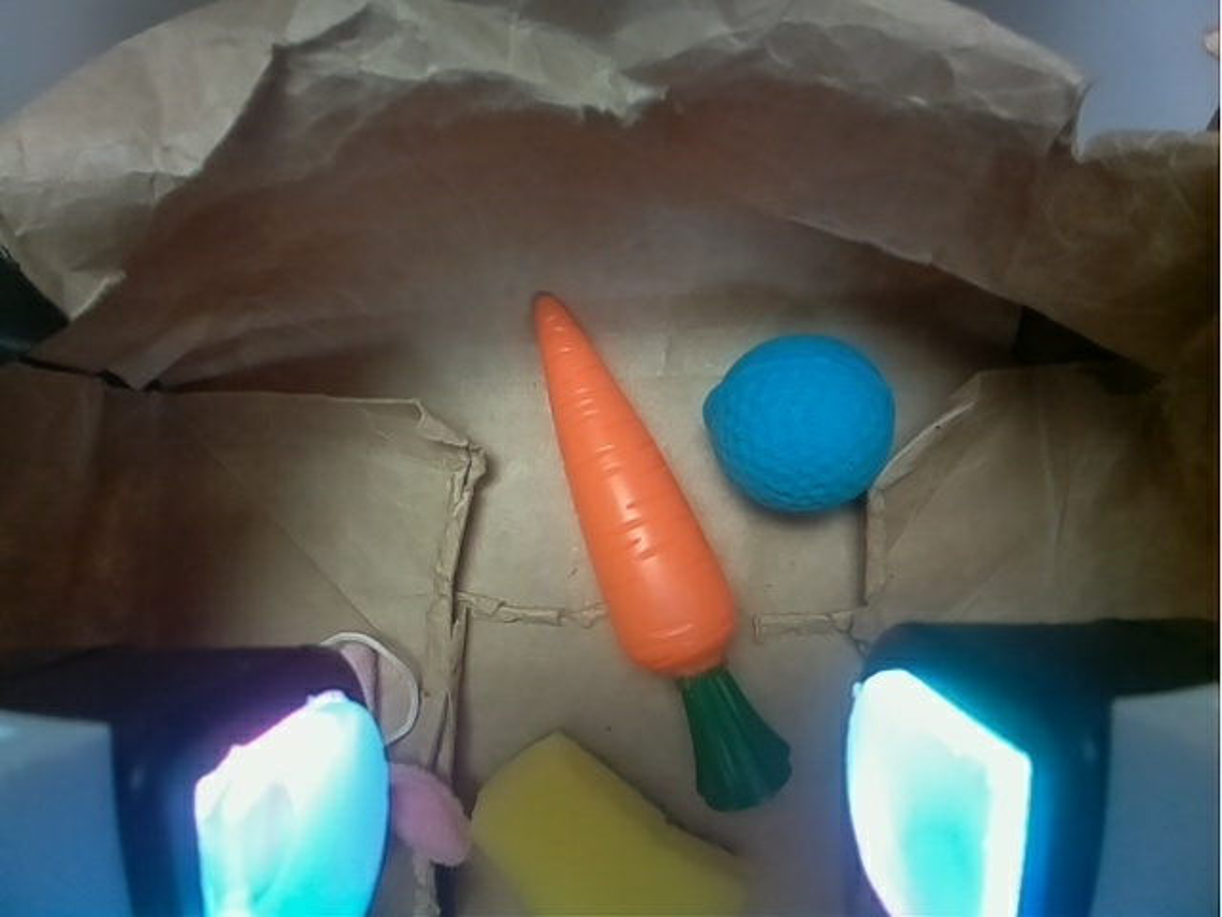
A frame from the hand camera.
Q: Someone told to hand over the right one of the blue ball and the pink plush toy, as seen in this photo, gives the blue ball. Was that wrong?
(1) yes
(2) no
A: (2) no
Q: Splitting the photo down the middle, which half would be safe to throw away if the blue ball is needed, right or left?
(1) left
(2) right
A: (1) left
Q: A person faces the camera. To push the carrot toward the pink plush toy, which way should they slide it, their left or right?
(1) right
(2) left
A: (1) right
